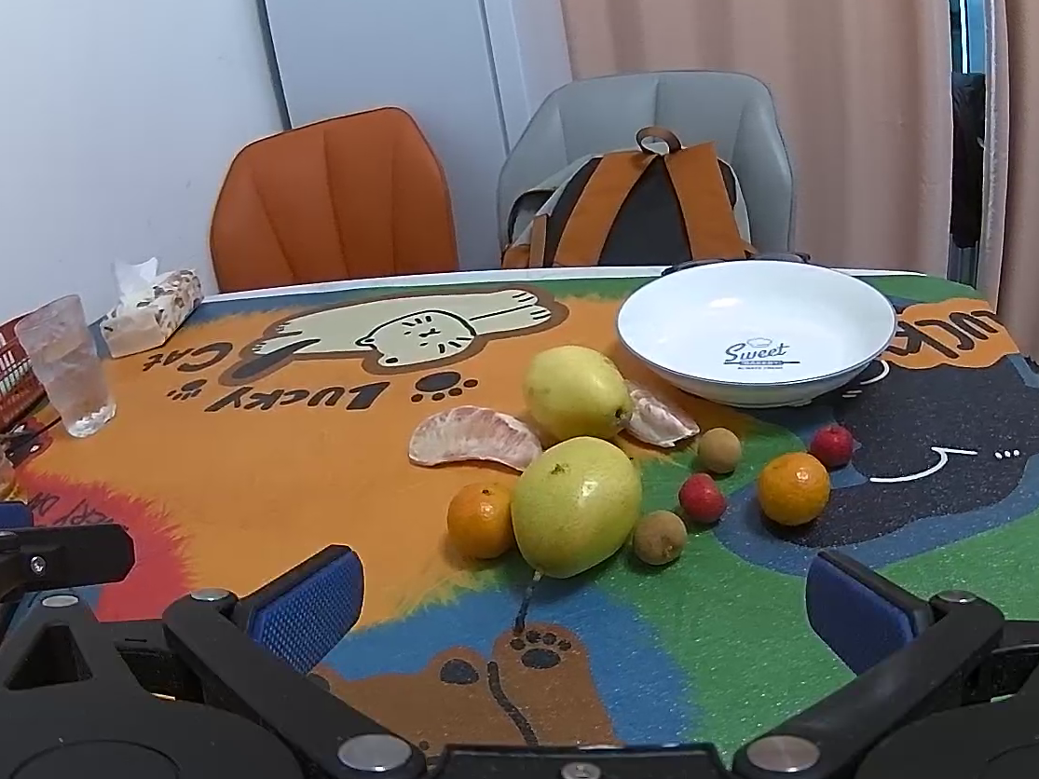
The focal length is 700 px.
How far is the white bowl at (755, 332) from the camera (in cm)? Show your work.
Physical size ≈ 19.8 cm
Opposite edges: (619, 333), (892, 333)
Size in the image = 892 - 619 = 273 px
Depth = focal length * physical size / size in the image = 700 * 19.8 / 273 = 50.8 cm
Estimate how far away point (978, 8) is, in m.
1.356
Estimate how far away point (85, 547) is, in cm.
16.9
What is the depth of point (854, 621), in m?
0.106
